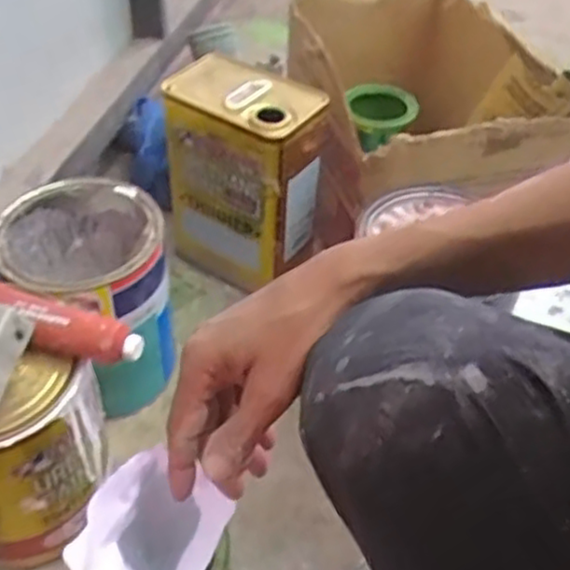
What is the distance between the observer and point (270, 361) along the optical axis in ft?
1.347

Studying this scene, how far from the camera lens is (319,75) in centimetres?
82.5

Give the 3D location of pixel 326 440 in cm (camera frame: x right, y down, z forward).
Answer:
(2.0, 7.5, 35.2)

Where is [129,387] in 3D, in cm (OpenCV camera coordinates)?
(-16.5, 10.9, 76.1)

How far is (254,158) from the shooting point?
0.755m

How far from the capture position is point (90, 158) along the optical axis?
992mm

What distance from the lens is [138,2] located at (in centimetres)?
111.4

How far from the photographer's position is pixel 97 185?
74.8 cm

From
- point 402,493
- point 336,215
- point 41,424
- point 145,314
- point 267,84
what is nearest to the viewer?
point 402,493

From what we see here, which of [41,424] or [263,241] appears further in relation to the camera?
[263,241]

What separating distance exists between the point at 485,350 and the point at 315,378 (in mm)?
85

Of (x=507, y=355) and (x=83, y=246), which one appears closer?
(x=507, y=355)

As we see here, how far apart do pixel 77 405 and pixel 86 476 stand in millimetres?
92

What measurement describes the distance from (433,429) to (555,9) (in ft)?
4.321

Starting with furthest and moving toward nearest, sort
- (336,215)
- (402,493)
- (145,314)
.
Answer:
(336,215) → (145,314) → (402,493)

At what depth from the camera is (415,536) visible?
338 millimetres

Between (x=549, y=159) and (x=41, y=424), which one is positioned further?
(x=549, y=159)

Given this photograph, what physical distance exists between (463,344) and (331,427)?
0.074 m

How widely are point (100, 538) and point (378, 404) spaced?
0.292 metres

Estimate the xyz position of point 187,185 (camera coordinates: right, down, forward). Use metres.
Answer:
(-0.115, -0.117, 0.840)

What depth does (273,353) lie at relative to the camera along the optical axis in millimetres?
411

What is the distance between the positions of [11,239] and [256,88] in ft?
0.997

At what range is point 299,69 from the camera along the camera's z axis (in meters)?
0.834
